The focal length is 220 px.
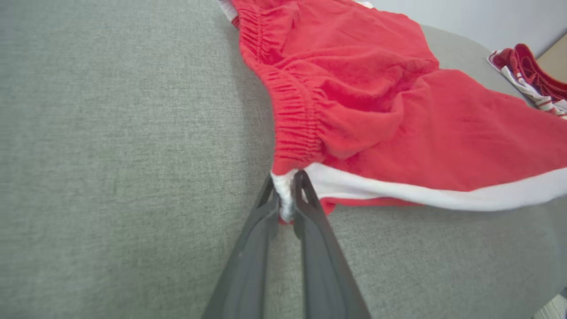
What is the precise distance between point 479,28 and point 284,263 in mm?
1020

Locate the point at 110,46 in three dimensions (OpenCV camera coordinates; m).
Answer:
(-0.113, -0.070, 0.138)

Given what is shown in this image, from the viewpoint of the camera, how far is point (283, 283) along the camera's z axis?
0.10 m

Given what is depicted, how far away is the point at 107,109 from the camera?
4.49 inches

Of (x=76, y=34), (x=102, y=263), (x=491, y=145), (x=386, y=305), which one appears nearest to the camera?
(x=102, y=263)

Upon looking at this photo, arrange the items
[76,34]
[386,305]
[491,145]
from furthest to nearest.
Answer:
[491,145] > [76,34] > [386,305]

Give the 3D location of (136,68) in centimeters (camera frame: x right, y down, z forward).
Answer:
(-9.1, -5.2, 13.3)

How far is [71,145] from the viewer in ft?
0.33

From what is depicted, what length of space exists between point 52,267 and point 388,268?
0.15 meters

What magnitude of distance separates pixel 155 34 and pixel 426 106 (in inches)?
8.48

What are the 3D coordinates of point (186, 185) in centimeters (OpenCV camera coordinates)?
(-4.7, 1.6, 10.6)

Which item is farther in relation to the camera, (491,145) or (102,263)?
(491,145)

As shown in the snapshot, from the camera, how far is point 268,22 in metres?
0.16

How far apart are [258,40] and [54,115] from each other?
12.3 cm

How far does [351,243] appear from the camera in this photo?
0.12m

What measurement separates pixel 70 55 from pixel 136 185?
0.10 meters

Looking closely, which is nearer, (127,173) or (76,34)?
(127,173)

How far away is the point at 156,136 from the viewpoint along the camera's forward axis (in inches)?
4.47

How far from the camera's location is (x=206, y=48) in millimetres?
159

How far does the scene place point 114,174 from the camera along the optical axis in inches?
3.92

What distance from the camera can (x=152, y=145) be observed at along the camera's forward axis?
0.11 meters

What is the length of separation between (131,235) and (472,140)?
0.24 m
